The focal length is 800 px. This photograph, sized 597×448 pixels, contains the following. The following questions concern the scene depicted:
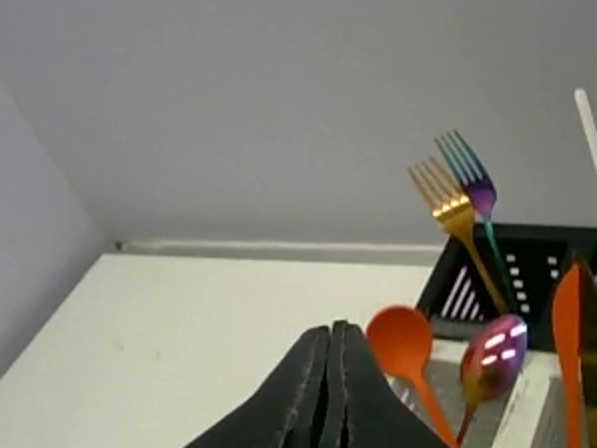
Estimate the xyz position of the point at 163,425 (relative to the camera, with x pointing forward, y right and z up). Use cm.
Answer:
(69.6, -11.7, -17.5)

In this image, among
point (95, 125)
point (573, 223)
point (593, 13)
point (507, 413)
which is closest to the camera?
point (507, 413)

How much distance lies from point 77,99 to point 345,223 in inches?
12.05

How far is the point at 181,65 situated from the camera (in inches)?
29.01

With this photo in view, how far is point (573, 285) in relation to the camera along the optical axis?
391 mm

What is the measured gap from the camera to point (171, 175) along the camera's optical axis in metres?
0.867

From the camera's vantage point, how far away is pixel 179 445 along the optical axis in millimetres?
669

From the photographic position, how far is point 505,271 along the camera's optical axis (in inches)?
20.24

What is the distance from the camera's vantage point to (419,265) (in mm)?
732

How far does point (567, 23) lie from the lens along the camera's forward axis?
0.546 metres

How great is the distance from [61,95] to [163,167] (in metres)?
0.127

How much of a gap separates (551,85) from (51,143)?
1.867 feet

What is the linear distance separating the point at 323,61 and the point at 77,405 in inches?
15.51

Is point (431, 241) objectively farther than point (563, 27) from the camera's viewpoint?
Yes

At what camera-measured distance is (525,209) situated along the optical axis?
2.244 feet

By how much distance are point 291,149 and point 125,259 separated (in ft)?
0.917

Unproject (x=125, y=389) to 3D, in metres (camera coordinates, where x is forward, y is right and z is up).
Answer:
(0.751, -0.161, -0.155)

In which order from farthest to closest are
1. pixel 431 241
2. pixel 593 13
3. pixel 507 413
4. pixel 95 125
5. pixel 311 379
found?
pixel 95 125 > pixel 431 241 > pixel 593 13 > pixel 507 413 > pixel 311 379

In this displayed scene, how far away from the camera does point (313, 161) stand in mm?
759

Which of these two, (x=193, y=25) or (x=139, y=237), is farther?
(x=139, y=237)

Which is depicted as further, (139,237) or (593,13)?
(139,237)

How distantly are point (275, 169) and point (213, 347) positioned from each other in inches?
7.22

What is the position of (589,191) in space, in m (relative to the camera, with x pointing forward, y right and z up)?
(0.640, 0.241, 0.028)
